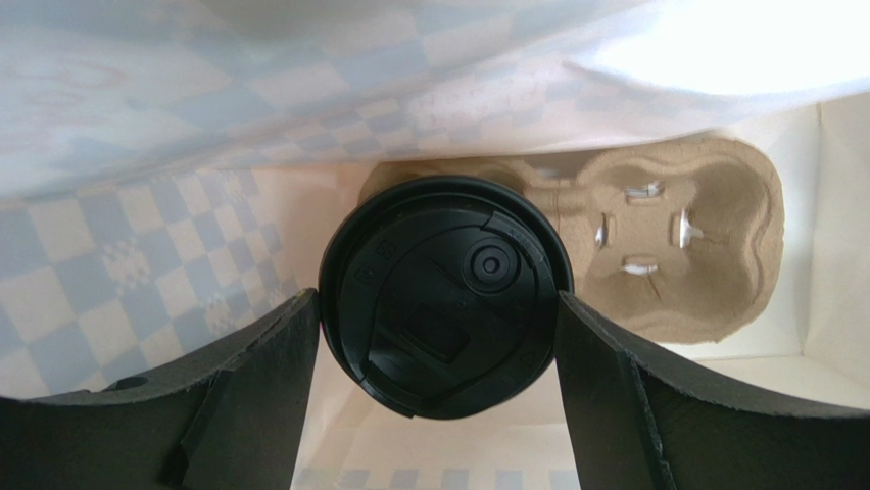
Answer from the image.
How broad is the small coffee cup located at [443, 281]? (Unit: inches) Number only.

3.0

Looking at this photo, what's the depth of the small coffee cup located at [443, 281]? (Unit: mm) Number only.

136

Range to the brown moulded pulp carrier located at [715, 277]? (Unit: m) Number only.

0.247

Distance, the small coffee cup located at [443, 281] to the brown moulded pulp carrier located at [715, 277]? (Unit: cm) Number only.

19.0

